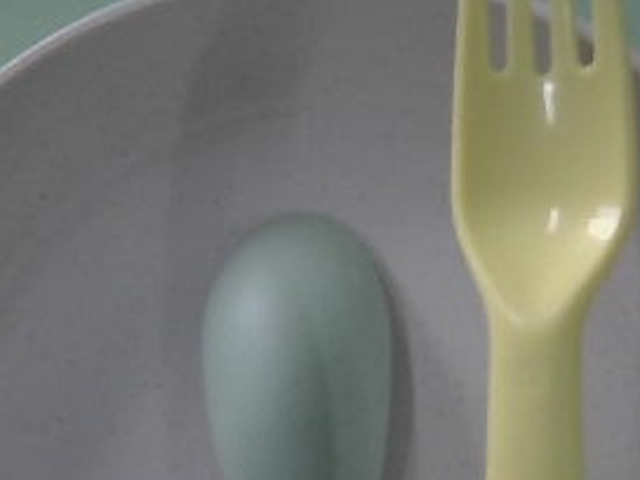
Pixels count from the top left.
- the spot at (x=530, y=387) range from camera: 16 cm
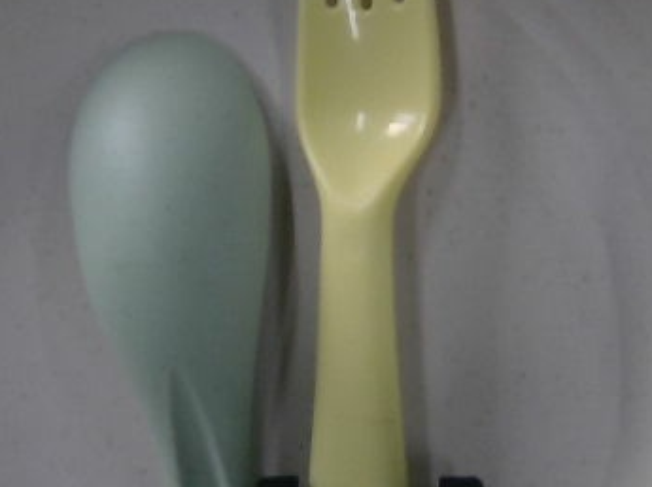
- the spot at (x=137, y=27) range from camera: 16 cm
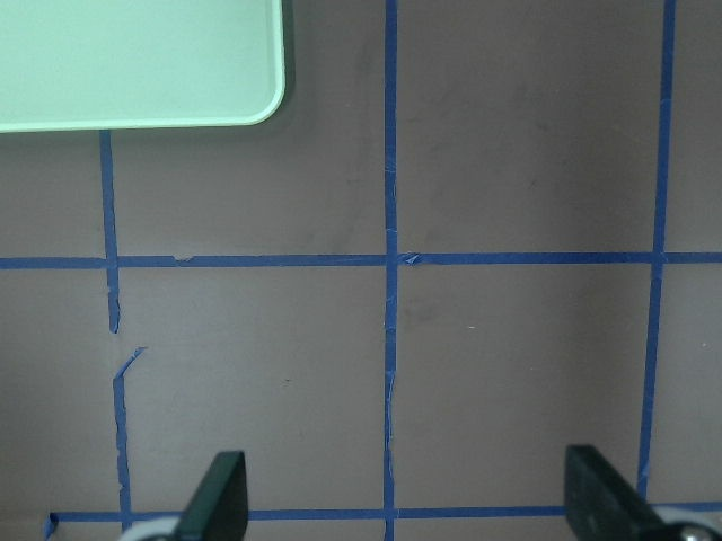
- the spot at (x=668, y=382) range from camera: 48 cm
